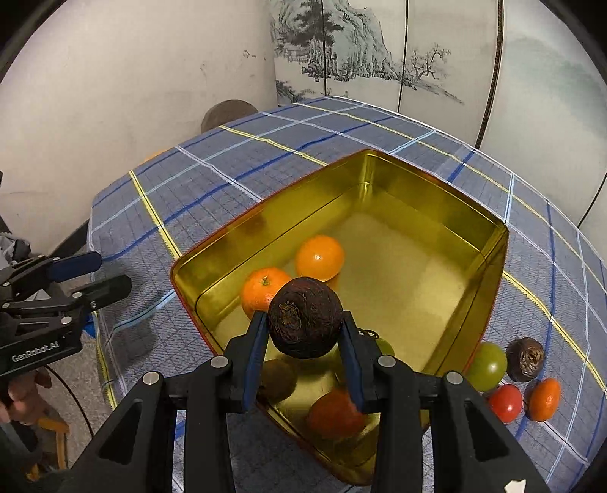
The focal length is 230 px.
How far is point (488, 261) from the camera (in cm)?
17.4
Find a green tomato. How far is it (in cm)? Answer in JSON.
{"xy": [488, 367], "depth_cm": 10.2}
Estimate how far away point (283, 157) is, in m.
0.319
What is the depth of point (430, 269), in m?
0.187
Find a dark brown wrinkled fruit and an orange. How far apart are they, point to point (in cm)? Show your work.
Dark brown wrinkled fruit: at (304, 312), depth: about 10.1 cm
Orange: at (319, 259), depth: about 16.4 cm
Gap in the image plane: about 2.6 cm
Depth gap = 16.4 - 10.1 = 6.3 cm
Total distance = sqrt(gap in the image plane^2 + depth gap^2) = sqrt(2.6^2 + 6.3^2) = 6.8 cm
